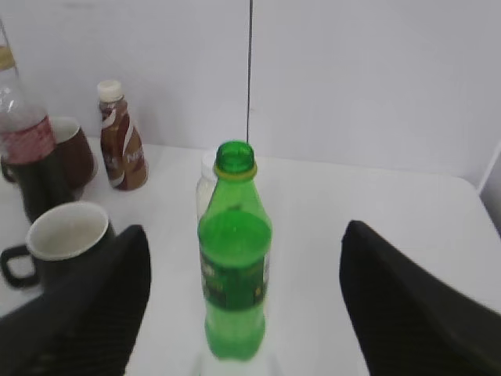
Along where the gripper points, the separation between its tips and the sprite located at column 232, row 267 is 13.0cm.
The left/right displacement of the sprite located at column 232, row 267 relative to the tool tip is 1.0cm to the left.
For the jaws to point directly at the sprite located at column 232, row 267, the camera frame direction is down.
